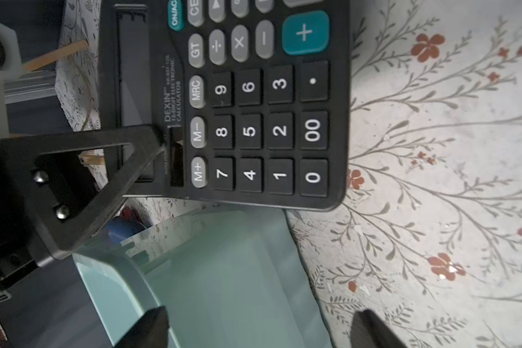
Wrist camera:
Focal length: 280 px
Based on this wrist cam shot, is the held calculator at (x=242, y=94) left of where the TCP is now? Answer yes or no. yes
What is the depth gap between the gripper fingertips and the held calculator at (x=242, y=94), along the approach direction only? 8.4 centimetres
